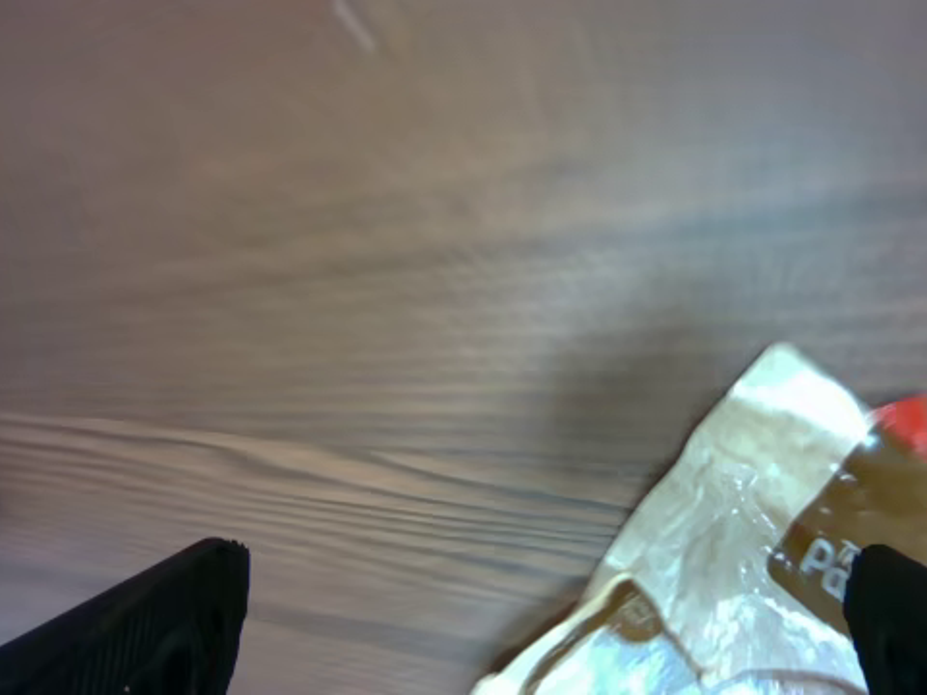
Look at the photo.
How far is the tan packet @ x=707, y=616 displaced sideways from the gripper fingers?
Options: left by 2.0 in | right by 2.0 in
right by 2.0 in
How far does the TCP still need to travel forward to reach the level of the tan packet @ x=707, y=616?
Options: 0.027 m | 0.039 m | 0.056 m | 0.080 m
0.080 m
